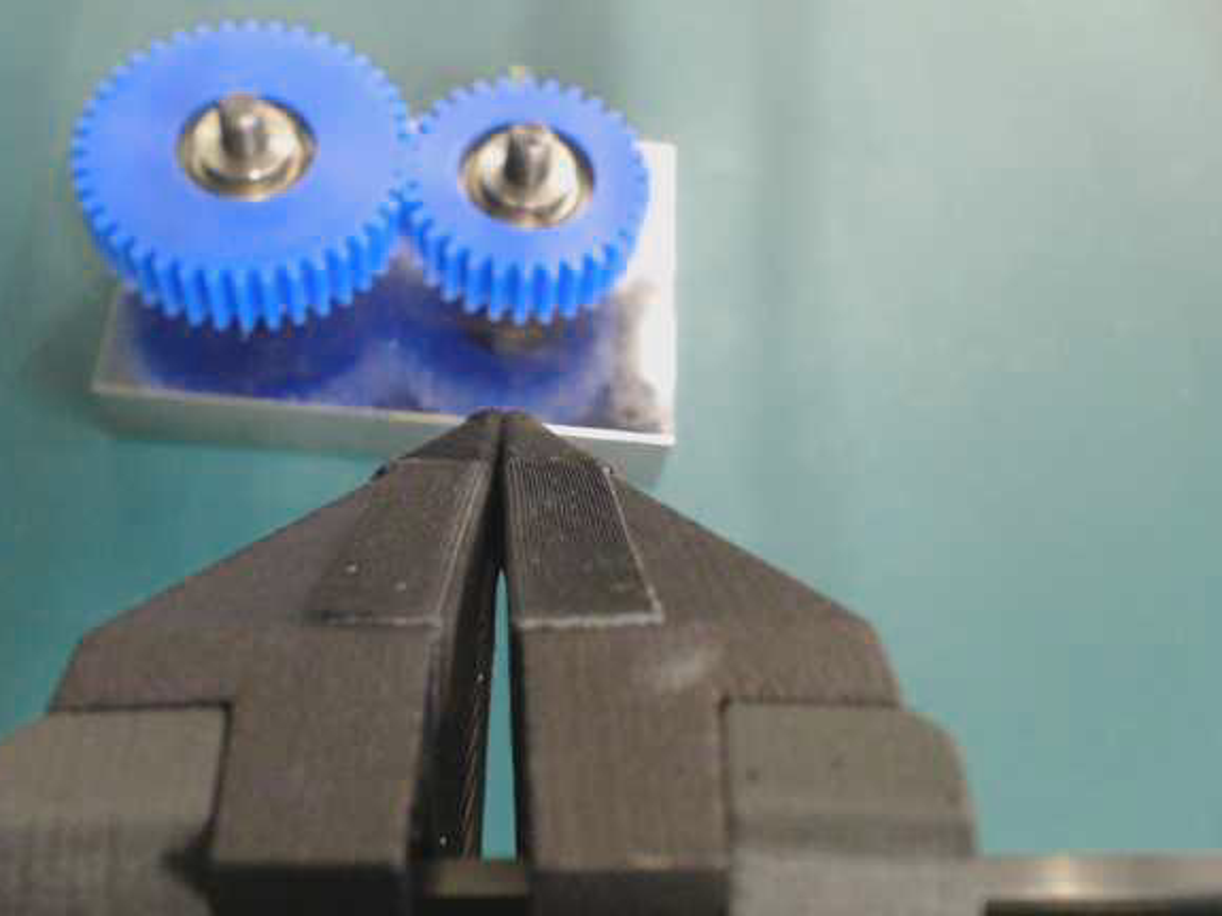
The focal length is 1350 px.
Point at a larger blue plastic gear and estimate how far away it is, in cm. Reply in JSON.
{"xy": [236, 171], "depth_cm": 31.9}
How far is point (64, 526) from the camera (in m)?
0.341
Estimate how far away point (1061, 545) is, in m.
0.360
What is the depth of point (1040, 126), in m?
0.438
